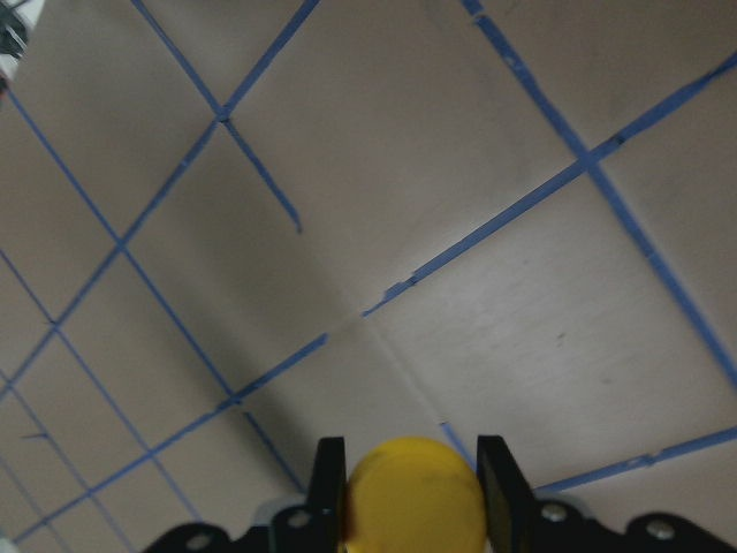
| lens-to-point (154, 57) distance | 53.7 centimetres |
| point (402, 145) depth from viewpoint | 45.3 centimetres |
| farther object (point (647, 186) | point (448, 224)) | point (448, 224) |
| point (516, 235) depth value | 43.7 centimetres |
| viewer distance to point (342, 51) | 44.7 centimetres |
